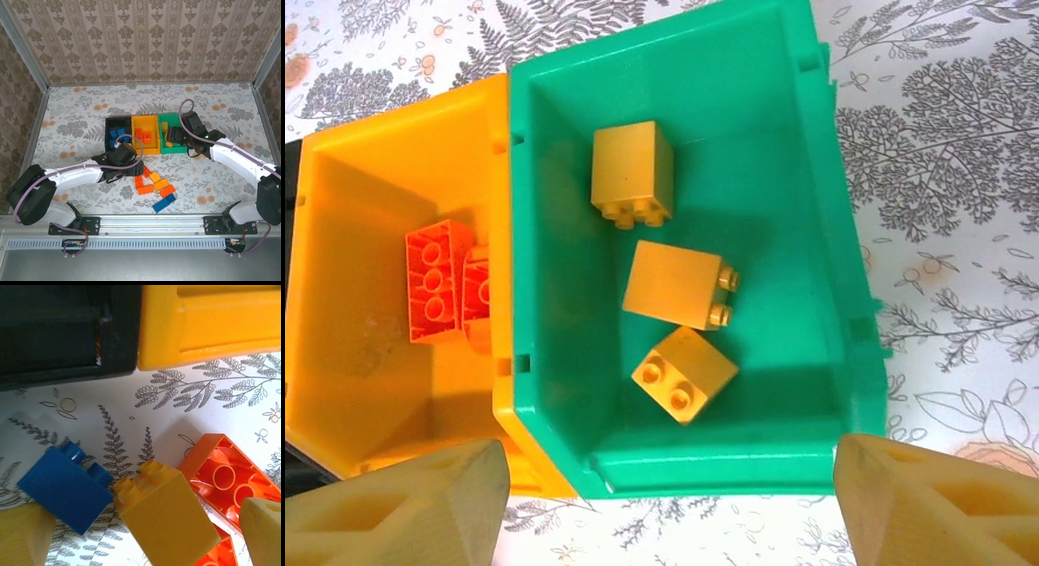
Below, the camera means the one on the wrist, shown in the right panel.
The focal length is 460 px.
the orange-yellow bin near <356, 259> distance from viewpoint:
9.1 in
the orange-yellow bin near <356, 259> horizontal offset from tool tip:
6.2 in to the left
